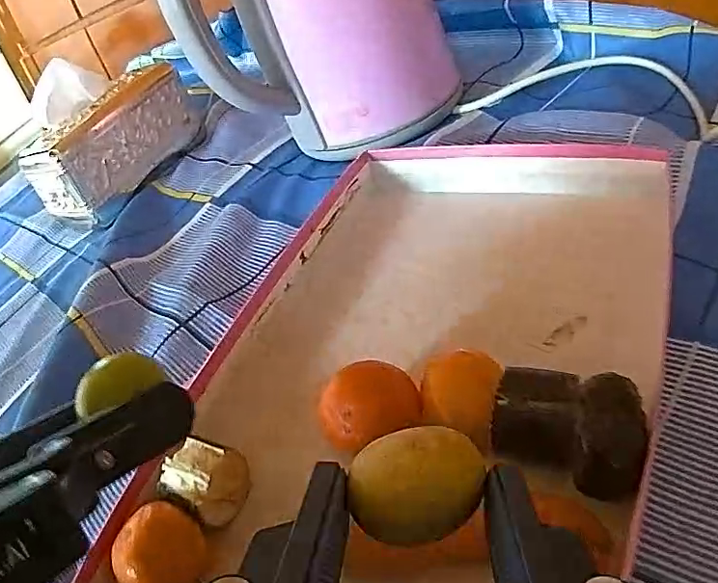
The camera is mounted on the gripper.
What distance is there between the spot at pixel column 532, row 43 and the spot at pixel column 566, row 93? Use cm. 11.0 cm.
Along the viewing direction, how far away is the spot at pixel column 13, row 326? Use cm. 46.2 cm.
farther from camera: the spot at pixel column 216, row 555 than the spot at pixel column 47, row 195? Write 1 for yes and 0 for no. 0
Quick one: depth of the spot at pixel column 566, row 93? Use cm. 40.7 cm.
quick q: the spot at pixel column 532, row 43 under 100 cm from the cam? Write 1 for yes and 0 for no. 1
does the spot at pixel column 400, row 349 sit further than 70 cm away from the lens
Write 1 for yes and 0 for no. 0
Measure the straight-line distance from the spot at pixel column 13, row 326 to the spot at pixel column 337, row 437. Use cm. 38.6 cm.
